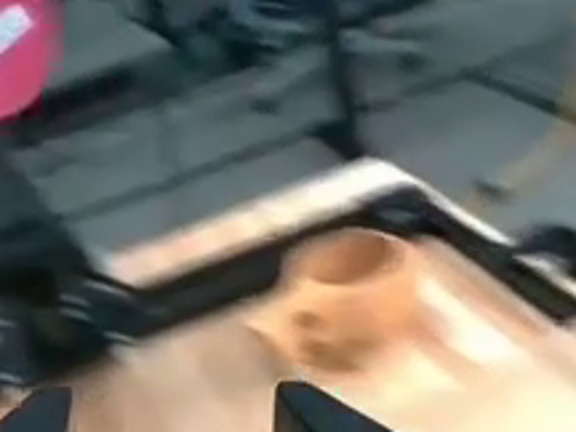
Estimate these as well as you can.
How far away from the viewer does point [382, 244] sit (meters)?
0.749
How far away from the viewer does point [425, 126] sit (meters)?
3.232
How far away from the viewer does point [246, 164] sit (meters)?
3.246
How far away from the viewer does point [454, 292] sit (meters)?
0.766
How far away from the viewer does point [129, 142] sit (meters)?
3.668
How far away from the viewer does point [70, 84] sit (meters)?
1.152
